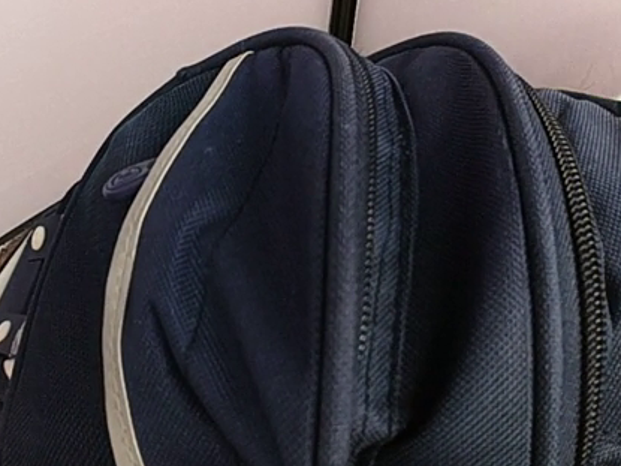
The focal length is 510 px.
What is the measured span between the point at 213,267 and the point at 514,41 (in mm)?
693

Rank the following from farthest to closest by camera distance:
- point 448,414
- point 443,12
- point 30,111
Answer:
point 443,12 → point 30,111 → point 448,414

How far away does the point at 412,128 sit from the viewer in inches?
4.08

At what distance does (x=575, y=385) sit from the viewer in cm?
7.8

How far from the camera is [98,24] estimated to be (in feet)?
1.588

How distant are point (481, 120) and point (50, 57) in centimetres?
49.7

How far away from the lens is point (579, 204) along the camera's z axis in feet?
0.287

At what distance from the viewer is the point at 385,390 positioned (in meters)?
0.081

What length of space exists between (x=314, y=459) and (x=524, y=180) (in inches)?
2.27

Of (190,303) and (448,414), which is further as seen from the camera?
(190,303)

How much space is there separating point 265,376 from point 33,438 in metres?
0.064

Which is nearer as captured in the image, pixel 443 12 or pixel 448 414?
pixel 448 414

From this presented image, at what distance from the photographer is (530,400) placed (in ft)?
0.244

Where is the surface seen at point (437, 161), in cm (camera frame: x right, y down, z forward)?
(2.5, -1.4, 9.7)

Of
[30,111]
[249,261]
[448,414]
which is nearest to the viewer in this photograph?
[448,414]

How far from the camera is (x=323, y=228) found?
0.084m

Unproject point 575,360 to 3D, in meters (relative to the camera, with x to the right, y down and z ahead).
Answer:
(0.046, 0.022, 0.079)

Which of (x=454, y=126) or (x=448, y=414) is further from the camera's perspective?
(x=454, y=126)

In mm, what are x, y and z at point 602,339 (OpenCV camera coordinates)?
(52, 19, 80)

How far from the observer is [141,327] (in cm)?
9.4

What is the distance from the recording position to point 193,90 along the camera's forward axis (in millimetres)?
137

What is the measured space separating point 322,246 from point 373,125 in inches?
1.18
